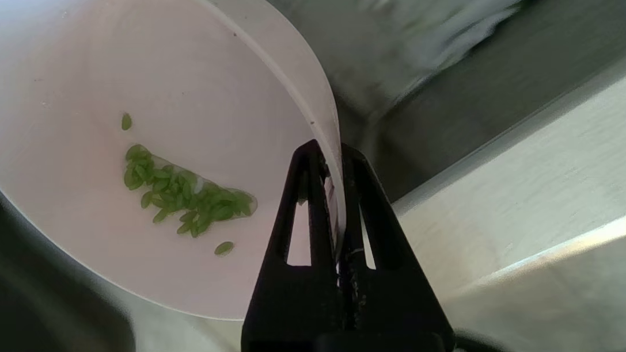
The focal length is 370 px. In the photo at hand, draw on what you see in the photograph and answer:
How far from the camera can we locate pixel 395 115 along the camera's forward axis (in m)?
0.46

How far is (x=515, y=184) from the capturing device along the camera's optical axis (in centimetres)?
28.3

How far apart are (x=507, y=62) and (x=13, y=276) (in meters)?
0.54

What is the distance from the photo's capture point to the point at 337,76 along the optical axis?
47.7 centimetres

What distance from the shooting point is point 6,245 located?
1.278 feet

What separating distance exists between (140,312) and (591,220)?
504mm

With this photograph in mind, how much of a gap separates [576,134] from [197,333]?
46.3cm

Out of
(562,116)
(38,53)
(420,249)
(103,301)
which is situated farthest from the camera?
(103,301)

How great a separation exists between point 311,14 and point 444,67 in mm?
169

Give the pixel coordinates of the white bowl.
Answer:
(114,106)

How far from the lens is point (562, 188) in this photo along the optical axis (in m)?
0.27

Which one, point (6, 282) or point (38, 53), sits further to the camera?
point (6, 282)

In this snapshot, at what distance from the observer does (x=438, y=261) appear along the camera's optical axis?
32.8 cm

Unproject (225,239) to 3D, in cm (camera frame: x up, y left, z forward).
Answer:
(-3.0, 4.1, 17.3)

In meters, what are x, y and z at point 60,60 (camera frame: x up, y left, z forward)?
(0.047, 0.103, 0.146)

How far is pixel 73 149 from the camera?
6.37 inches

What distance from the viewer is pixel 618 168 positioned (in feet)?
0.83

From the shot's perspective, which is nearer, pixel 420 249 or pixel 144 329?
pixel 420 249
